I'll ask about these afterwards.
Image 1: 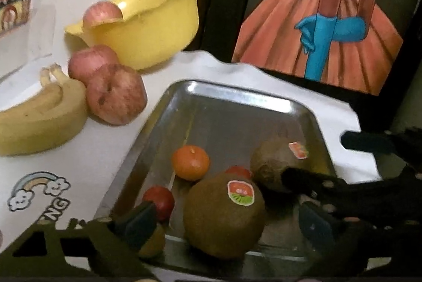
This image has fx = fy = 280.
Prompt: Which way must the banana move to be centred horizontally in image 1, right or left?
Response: right

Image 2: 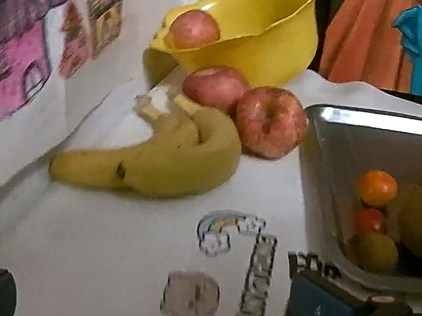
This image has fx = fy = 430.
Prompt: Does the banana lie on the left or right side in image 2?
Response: left

